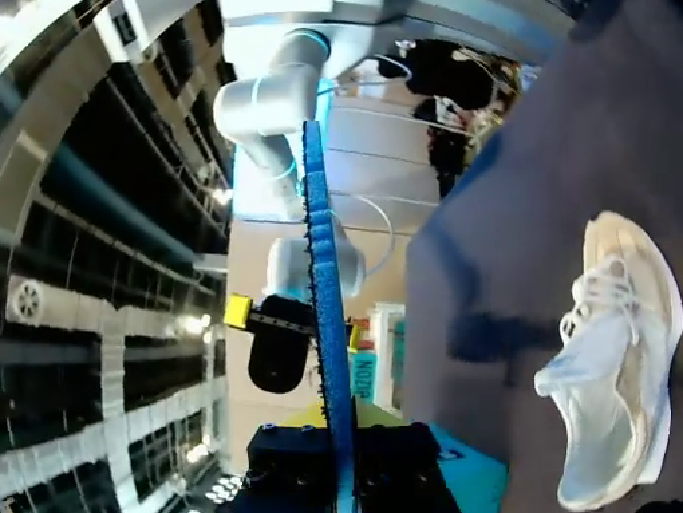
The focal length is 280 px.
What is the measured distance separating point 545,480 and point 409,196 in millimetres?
2470

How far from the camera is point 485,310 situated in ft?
1.623

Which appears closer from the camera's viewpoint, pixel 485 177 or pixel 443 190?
pixel 485 177

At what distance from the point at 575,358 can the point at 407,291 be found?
3.034ft

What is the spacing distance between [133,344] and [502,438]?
595.6 cm

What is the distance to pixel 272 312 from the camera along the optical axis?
0.309 metres

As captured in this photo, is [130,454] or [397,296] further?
[130,454]

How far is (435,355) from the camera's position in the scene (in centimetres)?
70.2

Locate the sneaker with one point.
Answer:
(611, 363)

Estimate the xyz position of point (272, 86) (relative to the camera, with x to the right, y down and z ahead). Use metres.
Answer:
(-0.117, -0.294, 0.412)

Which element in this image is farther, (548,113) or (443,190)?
(443,190)

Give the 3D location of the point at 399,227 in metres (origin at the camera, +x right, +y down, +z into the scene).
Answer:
(0.497, -0.258, 2.391)

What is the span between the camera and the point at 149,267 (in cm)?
482.2

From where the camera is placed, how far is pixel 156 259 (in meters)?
5.092

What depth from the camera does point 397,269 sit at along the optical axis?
231.4cm

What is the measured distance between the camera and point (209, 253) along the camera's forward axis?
657.4cm

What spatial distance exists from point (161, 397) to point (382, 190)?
6.047 metres

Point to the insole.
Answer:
(324,296)

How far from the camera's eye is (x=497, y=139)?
0.489 m
